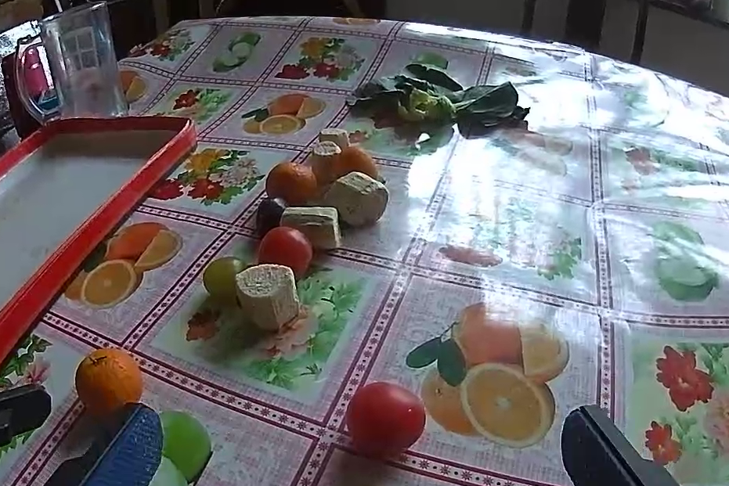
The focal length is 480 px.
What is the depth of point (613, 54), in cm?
126.4
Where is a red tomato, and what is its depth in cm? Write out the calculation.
Position in the image: (384, 412)
Edge pixels: (346, 419), (425, 419)
Size in pixels = 425 - 346 = 79 px
Actual size ≈ 3.3 cm
Distance = focal length × actual size / size in pixels = 480 × 3.3 / 79 = 20.1 cm
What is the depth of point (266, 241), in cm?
27.7
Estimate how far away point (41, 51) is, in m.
0.564
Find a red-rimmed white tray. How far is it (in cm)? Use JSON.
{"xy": [9, 239], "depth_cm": 32.3}
